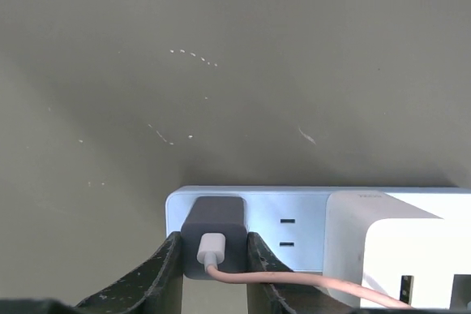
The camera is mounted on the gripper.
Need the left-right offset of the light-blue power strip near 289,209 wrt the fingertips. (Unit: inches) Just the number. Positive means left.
-1.5

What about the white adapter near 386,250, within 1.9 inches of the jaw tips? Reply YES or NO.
NO

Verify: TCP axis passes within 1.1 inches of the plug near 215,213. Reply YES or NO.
YES

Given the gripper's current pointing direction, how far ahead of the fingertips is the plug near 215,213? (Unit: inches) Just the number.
0.2

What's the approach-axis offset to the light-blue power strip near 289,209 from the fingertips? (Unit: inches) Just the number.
0.9

